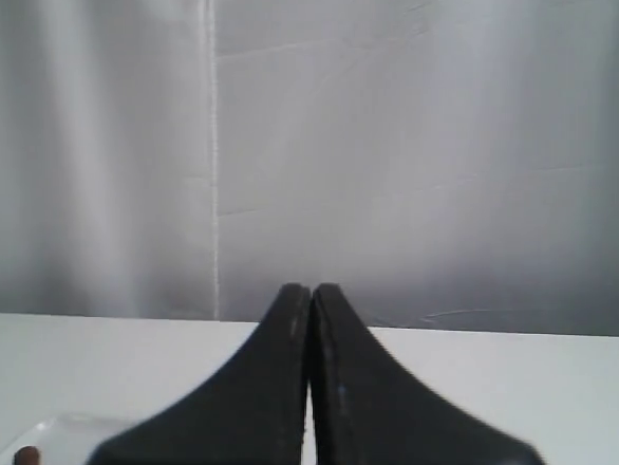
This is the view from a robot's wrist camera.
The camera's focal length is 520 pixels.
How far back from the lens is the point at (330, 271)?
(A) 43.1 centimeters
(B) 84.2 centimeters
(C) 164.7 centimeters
B
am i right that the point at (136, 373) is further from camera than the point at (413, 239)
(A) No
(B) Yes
A
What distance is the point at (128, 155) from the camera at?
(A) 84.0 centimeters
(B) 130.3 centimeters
A
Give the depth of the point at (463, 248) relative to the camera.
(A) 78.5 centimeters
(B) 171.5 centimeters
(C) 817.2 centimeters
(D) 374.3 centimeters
A
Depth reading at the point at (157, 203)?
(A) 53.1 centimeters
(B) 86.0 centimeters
B
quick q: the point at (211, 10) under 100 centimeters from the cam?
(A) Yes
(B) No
A
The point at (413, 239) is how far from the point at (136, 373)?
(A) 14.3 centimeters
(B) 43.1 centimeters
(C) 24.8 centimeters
B
